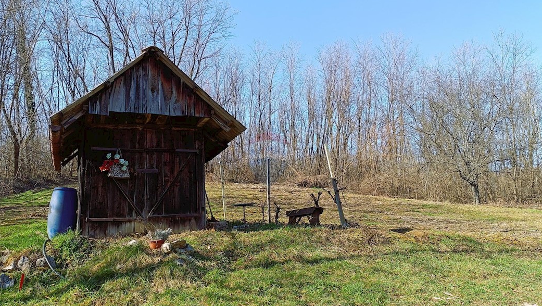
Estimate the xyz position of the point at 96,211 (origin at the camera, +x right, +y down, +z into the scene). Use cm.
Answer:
(-369, 124, 797)

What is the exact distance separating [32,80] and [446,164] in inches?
1148

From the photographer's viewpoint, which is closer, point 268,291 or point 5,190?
point 268,291

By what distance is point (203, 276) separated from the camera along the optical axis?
5.99 metres

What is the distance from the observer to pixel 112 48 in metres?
30.3

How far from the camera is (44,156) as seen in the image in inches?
1026

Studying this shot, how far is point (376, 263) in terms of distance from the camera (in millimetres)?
7112

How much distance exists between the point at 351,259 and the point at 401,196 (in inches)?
745

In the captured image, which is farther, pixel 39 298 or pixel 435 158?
pixel 435 158

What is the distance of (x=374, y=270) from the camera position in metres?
6.61

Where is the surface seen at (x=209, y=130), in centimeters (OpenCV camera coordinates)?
(-155, -56, 949)

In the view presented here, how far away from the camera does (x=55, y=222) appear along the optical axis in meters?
7.79

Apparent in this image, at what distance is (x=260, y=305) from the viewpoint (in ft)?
16.3

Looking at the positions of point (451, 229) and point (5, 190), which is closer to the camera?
point (451, 229)

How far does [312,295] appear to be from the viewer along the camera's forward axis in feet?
17.5

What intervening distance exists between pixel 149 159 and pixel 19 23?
20.4 meters

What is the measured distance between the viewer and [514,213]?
57.7ft

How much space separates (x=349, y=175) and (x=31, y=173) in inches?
876

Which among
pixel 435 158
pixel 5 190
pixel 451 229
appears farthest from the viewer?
pixel 435 158

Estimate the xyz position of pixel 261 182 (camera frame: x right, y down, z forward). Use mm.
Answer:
(-770, 2328, 29338)

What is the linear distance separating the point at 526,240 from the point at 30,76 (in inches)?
1123

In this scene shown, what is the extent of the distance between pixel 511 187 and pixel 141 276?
81.4 feet

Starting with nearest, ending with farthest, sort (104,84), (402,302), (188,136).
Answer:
(402,302) → (104,84) → (188,136)
